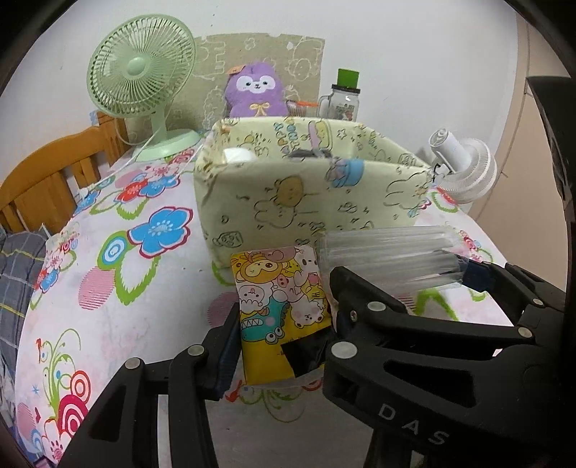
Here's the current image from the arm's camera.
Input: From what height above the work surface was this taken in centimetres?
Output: 15.6 centimeters
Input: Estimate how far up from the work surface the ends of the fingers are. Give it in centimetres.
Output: 3.7 centimeters
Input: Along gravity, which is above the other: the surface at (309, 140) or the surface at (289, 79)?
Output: the surface at (289, 79)
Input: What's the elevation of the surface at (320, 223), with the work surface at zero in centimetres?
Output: 4.9 centimeters
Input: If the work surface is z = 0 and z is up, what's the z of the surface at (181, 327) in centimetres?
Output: 0.0 centimeters
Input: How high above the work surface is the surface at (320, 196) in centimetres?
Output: 7.5 centimeters
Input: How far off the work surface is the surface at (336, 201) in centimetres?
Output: 7.0 centimeters
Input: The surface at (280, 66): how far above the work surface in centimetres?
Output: 17.7 centimeters
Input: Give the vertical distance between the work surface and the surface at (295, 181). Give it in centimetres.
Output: 8.9 centimeters
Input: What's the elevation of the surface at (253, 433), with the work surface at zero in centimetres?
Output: 0.0 centimeters
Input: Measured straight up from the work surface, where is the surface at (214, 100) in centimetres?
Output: 8.4 centimeters
